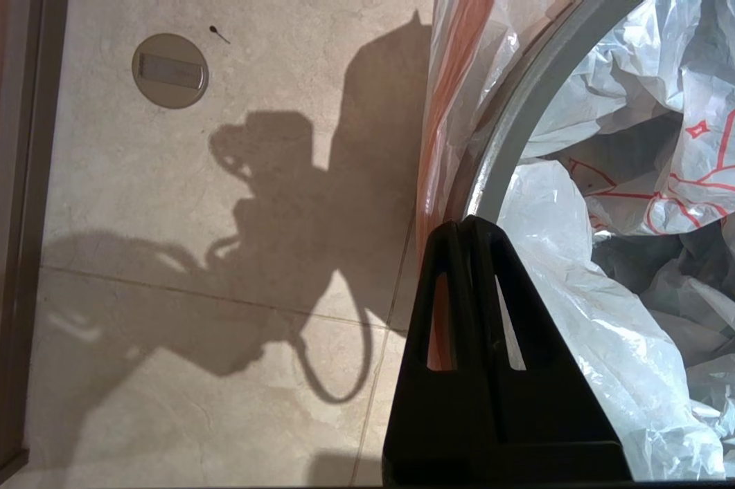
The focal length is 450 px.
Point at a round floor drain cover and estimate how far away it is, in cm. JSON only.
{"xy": [171, 75], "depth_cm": 36.4}
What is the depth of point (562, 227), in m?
0.168
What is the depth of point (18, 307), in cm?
36.5
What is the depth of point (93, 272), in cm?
38.4
